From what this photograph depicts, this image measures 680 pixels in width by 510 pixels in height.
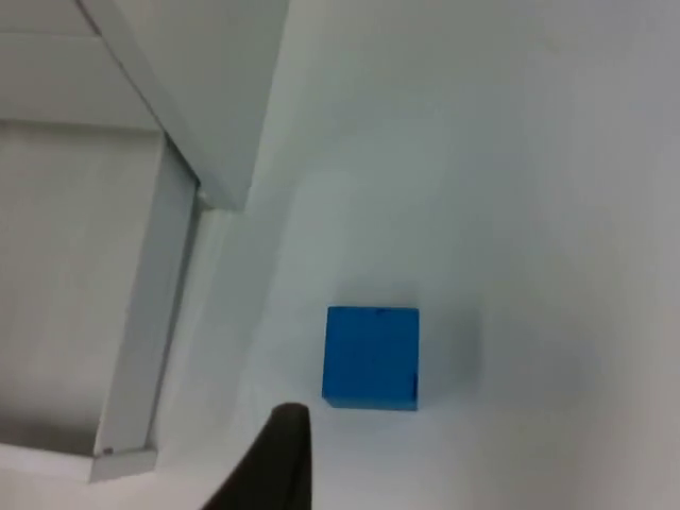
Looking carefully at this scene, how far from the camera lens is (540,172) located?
426 mm

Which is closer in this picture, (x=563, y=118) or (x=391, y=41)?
(x=563, y=118)

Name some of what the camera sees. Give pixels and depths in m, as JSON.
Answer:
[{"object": "blue block", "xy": [372, 356], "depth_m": 0.342}]

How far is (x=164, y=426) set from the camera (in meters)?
0.39

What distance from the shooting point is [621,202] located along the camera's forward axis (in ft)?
1.35

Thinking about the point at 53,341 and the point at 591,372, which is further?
the point at 53,341

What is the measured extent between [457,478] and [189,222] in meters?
0.24

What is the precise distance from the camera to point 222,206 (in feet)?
1.43

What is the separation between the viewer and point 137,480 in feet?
1.25

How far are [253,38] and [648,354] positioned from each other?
0.31 meters

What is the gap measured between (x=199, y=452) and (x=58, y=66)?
22.1 centimetres

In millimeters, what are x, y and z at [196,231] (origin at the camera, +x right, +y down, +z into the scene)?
(-97, -29, 439)

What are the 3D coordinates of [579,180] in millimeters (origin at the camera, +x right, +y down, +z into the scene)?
(155, -60, 420)

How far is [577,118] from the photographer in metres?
0.44

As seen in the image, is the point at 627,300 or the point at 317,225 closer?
the point at 627,300

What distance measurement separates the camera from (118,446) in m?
0.35

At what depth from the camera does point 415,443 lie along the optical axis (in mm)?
369

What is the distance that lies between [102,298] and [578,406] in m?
0.30
